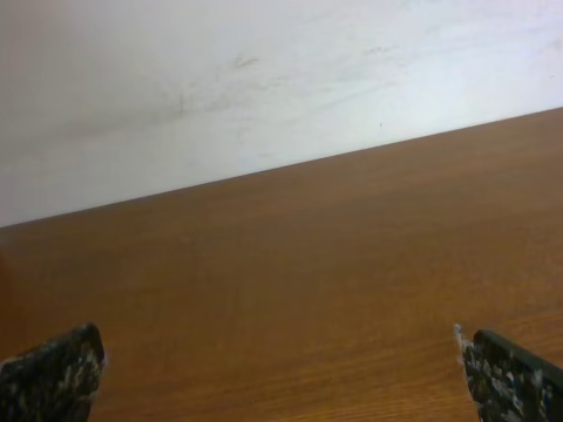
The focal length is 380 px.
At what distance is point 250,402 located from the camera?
273mm

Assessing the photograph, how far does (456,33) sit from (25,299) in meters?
0.663

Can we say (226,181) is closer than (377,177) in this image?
No

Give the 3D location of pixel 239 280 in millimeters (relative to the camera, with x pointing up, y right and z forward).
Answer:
(-72, -43, 397)

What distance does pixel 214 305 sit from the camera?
37.4 cm

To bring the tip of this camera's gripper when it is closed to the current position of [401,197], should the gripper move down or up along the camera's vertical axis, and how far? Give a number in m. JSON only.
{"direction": "up", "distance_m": 0.050}

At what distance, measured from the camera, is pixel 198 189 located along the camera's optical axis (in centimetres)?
62.4

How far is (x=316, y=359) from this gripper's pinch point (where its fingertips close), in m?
0.215

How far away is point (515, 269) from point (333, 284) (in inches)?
6.27

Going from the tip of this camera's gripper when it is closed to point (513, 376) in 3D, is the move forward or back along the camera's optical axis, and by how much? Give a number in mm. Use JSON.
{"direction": "back", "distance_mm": 18}

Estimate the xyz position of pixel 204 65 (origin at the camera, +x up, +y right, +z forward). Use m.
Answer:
(0.209, -0.110, 0.549)

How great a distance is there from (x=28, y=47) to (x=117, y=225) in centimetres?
27.3

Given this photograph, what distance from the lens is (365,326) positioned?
1.011ft

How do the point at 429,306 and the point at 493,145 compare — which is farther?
the point at 493,145

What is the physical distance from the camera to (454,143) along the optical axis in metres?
0.559

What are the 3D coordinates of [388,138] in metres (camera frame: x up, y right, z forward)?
(0.116, 0.172, 0.606)

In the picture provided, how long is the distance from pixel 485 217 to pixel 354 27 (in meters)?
0.315

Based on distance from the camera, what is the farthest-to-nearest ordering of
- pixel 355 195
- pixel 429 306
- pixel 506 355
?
pixel 355 195
pixel 429 306
pixel 506 355

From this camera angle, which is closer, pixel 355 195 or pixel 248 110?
pixel 355 195

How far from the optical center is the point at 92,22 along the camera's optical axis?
52.0cm

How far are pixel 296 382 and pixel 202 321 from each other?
117 millimetres

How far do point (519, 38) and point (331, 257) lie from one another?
439 mm

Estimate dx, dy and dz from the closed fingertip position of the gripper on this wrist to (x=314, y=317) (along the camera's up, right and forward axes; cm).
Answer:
(-5.8, 2.7, 23.5)

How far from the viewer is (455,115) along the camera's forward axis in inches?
23.14

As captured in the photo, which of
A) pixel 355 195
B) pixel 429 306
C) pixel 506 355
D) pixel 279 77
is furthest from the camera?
pixel 279 77

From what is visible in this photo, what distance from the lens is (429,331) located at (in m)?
0.289

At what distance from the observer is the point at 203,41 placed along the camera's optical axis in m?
0.534
